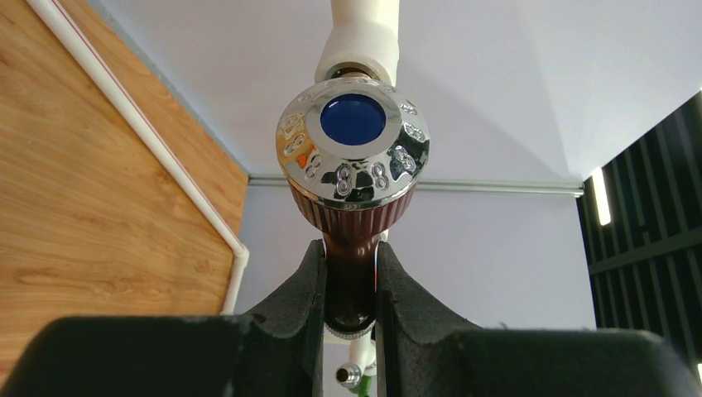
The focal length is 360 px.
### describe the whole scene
Two black gripper fingers are at a dark brown fitting with a shiny chrome top and a round blue cap, attached to a white pipe. Behind it are a wood-grain panel with another white pipe on the left and plain white panels. On the right there's a dark ribbed surface with a bright light.

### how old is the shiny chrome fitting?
Can't tell from a photo.

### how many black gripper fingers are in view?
Two.

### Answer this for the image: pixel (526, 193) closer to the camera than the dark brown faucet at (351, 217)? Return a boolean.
false

